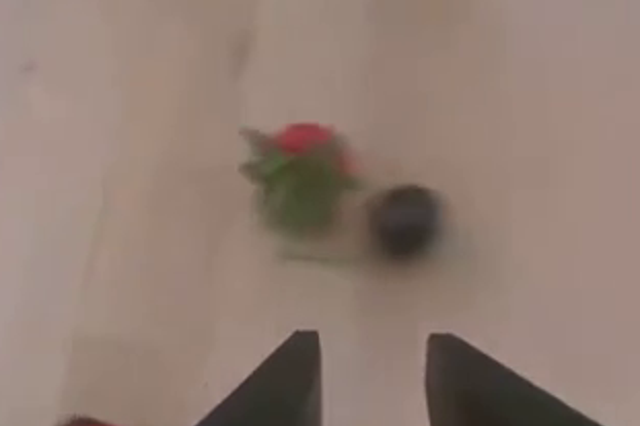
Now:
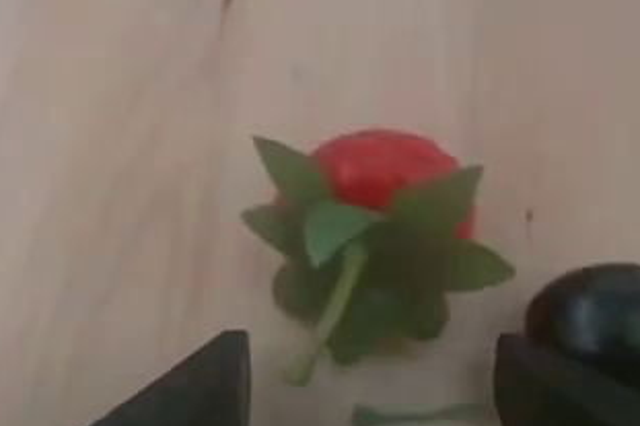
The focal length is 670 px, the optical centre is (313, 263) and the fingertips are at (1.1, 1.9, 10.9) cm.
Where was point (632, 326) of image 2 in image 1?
[409, 216]
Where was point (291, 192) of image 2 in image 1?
[260, 154]
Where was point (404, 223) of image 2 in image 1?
[311, 164]
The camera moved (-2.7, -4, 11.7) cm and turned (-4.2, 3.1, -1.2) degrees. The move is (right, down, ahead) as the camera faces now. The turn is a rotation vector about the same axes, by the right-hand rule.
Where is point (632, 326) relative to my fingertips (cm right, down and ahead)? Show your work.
Same point in image 1: (409, 216)
Lens distortion: small
Without the rotation = (409, 216) rotated by (4.2, -3.1, 1.2) degrees = (374, 168)
Parallax in x = 374 - 632 = -258 px
Pixels from centre = 374 - 313 = 61 px
Depth = (focal length × move right - pixels from centre × move ahead) / parallax = (670 × (-2.7) - 61 × 11.7) / (-258) = (-1809 - 713.7) / (-258) = -2522.7 / (-258) = 9.8 cm
Right of the camera = (x - centre x) × depth / focal length = (632 - 313) × 9.8 / 670 = 4.7 cm
Down from the camera = (y - centre y) × depth / focal length = (326 - 263) × 9.8 / 670 = 0.9 cm
Offset = (right, down, depth) - fingertips = (4.7, 0.9, 9.8) - (1.1, 1.9, 10.9) = (3.6, -1.0, -1.1) cm
Between the fingers? maybe
